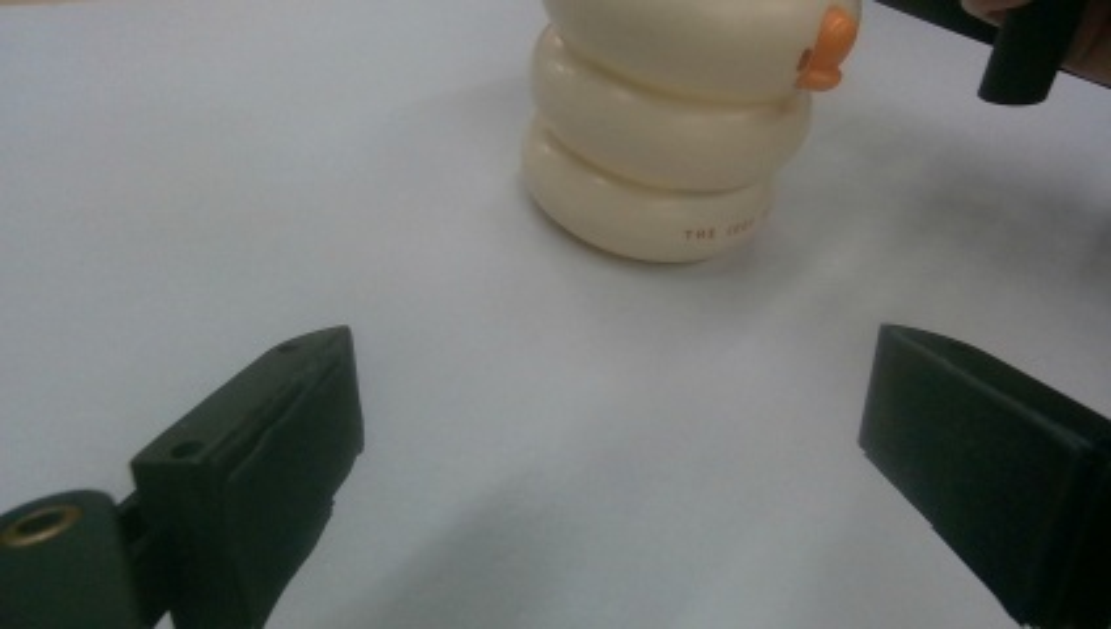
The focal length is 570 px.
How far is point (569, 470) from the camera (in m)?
0.152
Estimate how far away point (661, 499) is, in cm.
15.0
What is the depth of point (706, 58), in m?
0.153
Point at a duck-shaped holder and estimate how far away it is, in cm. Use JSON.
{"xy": [677, 82], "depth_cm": 16.0}
